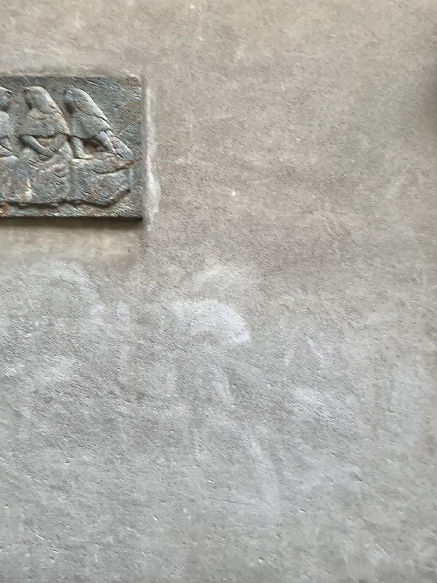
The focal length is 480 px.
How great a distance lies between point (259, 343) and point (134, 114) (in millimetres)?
1094

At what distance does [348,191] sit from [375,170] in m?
0.15

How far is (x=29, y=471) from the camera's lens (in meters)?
1.97

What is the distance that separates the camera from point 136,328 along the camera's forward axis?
6.57 feet

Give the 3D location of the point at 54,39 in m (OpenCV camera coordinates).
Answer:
(-0.69, -1.04, 2.04)

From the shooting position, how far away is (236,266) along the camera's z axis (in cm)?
203

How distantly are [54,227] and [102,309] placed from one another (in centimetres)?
39

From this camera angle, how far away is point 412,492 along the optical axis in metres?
1.99

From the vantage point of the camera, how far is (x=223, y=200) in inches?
80.4

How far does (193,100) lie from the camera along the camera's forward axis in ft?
6.73

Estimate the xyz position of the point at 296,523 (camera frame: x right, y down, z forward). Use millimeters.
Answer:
(320, 976, 1982)

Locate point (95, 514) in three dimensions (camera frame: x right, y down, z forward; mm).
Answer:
(-495, 931, 1966)

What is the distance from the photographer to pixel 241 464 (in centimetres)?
199

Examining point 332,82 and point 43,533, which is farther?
point 332,82

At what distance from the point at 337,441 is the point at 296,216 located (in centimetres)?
96

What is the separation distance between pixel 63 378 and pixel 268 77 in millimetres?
1529

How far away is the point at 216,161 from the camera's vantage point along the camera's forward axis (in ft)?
6.72

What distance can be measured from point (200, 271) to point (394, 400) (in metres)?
0.97

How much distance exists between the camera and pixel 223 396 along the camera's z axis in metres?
2.01
